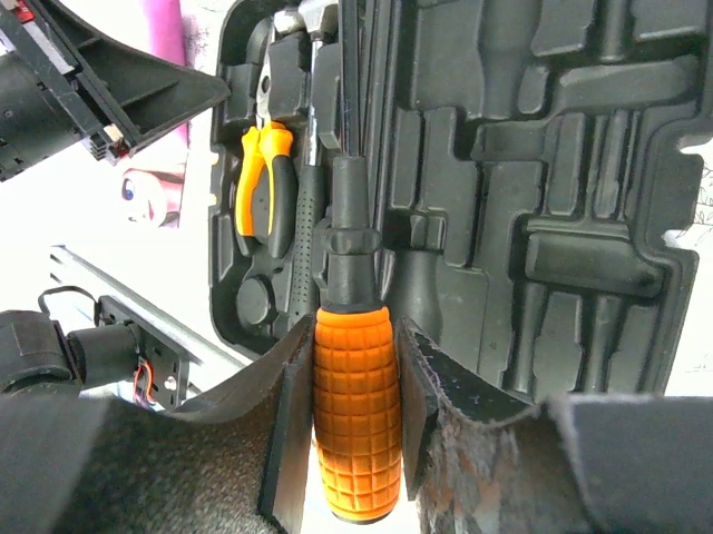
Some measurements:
How much further from the camera does the point at column 195, row 273 appear to be than the orange-handled screwdriver located at column 354, row 445?
A. 45.8 cm
B. 29.2 cm
Answer: B
Which one is closer up, the point at column 458, row 120 or the point at column 302, row 436?
A. the point at column 458, row 120
B. the point at column 302, row 436
Answer: B
Quick one: depth of the point at column 569, row 335?
A. 53.8 cm
B. 37.6 cm
C. 26.3 cm
D. 18.4 cm
Answer: D
Measured from the camera, is the point at column 684, row 273 farther than the point at column 604, row 446?
A. Yes
B. No
Answer: A
What distance separates the point at column 168, row 160 from the camera?
A. 92.5 cm
B. 140.5 cm
C. 40.0 cm
D. 60.8 cm
Answer: C
